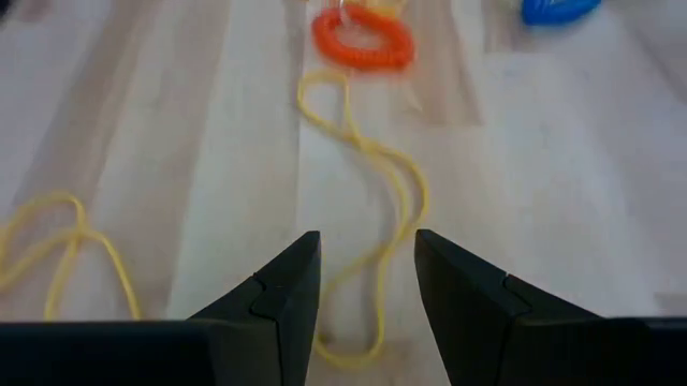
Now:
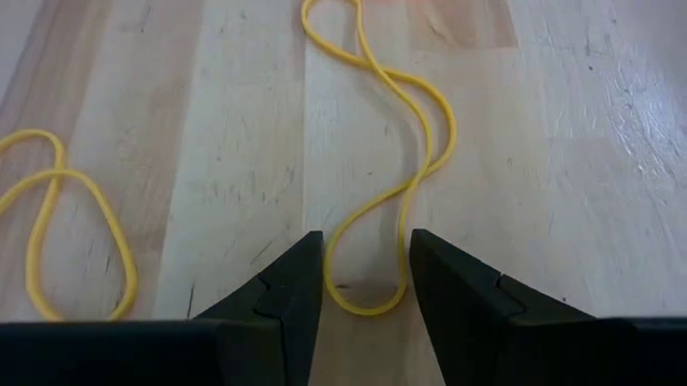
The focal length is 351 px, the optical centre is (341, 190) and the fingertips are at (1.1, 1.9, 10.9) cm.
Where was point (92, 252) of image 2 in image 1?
[104, 305]
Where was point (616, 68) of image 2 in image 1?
[568, 149]
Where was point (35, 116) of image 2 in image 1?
[60, 181]
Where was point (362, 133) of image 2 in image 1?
[347, 200]
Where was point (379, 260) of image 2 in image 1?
[360, 318]
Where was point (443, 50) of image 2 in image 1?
[418, 126]
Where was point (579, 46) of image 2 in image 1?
[536, 128]
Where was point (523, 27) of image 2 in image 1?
[488, 109]
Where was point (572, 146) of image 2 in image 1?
[533, 214]
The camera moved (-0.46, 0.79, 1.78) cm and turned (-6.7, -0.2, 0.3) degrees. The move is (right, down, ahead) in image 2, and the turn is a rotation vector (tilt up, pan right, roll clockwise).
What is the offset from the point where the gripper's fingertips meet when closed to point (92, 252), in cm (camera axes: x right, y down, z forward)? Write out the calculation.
Match in image 1: (104, 305)
Lens distortion: small
Without the rotation = (104, 305) rotated by (6.7, 0.2, -0.3) degrees = (113, 262)
Disparity in x = 113 − 92 = 21 px
Pixels from centre = 113 − 341 = -228 px
Depth = (focal length × move right − pixels from centre × move ahead) / disparity = (351 × (-0.46) − (-228) × 1.78) / 21 = (-161.46 − (-405.84)) / 21 = 244.38 / 21 = 11.6 cm
Right of the camera = (x − centre x) × depth / focal length = (92 − 341) × 11.6 / 351 = -8.2 cm
Down from the camera = (y − centre y) × depth / focal length = (252 − 190) × 11.6 / 351 = 2.0 cm
From the fingertips = (right, down, depth) − fingertips = (-8.2, 2.0, 11.6) − (1.1, 1.9, 10.9) = (-9.3, 0.1, 0.7) cm
Between the fingers? no
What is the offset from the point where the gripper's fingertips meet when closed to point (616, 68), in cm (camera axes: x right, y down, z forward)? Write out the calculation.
Match in image 1: (568, 149)
Lens distortion: small
Without the rotation = (568, 149) rotated by (6.7, 0.2, -0.3) degrees = (574, 105)
Disparity in x = 574 − 616 = -42 px
Pixels from centre = 574 − 341 = 233 px
Depth = (focal length × move right − pixels from centre × move ahead) / disparity = (351 × (-0.46) − 233 × 1.78) / (-42) = (-161.46 − 414.74) / (-42) = -576.2 / (-42) = 13.7 cm
Right of the camera ≈ 10.9 cm
Down from the camera ≈ -4.9 cm
From the fingertips = (right, down, depth) − fingertips = (10.9, -4.9, 13.7) − (1.1, 1.9, 10.9) = (9.8, -6.8, 2.8) cm
Between the fingers? no
